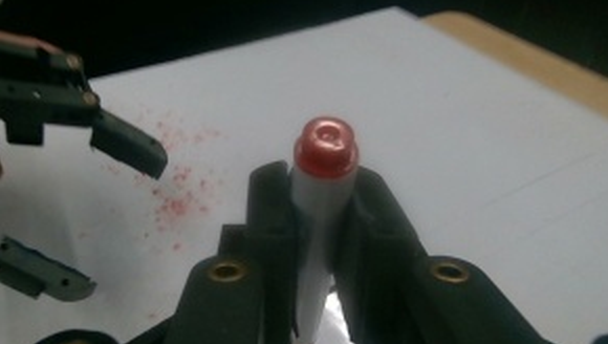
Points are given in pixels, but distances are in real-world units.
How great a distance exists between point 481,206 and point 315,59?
0.211m

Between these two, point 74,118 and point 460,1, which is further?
point 460,1

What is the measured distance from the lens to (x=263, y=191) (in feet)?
0.304

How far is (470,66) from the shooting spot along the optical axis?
43.0cm

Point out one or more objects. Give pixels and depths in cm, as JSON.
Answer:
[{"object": "red-capped marker", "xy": [317, 242], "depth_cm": 9.4}]

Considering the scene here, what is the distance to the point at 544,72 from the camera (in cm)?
45.6

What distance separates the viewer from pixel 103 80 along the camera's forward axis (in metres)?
0.387

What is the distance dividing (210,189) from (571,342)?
0.696ft

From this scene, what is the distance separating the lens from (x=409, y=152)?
33.0cm

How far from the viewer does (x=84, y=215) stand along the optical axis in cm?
26.8

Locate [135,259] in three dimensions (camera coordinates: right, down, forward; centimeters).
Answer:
(-9.4, 4.8, 24.5)

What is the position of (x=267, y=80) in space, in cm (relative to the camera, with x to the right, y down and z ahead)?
(-3.2, -7.9, 39.7)

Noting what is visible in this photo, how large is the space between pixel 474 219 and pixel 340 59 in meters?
0.211

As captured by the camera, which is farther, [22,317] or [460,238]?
[460,238]

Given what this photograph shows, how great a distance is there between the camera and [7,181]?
28.7 cm

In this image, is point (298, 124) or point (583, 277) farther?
point (298, 124)

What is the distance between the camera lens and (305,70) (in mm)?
412

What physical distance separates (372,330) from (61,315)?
194 mm
